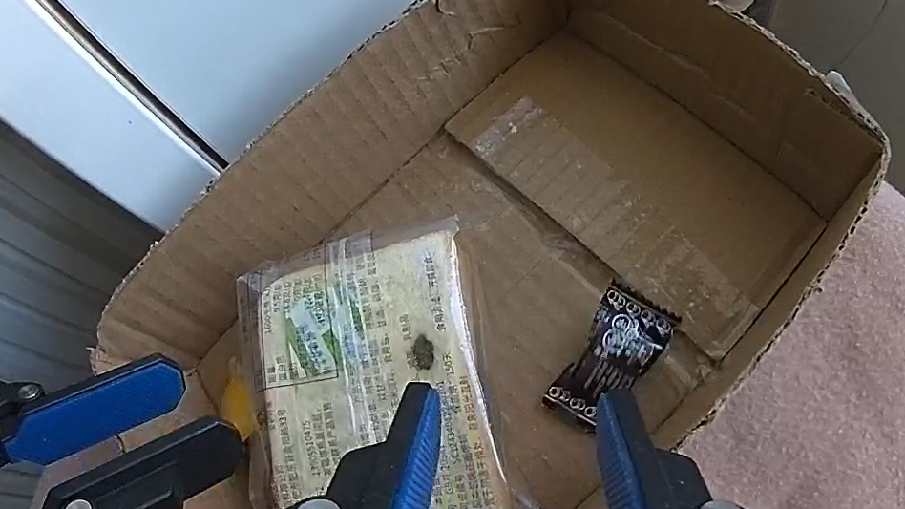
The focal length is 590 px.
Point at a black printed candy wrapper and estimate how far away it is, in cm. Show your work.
Position in the image: (628, 338)
Edge pixels: (574, 421), (645, 301)
Apparent size = √((645 − 574)² + (421 − 301)²) = 139 px
Actual size ≈ 5.1 cm
Depth = focal length × actual size ÷ apparent size = 590 × 5.1 ÷ 139 = 21.6 cm
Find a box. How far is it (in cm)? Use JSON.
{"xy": [601, 123], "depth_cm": 24.7}
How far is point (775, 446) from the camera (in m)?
0.19
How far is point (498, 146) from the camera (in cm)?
25.0
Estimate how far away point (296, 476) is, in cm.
17.2
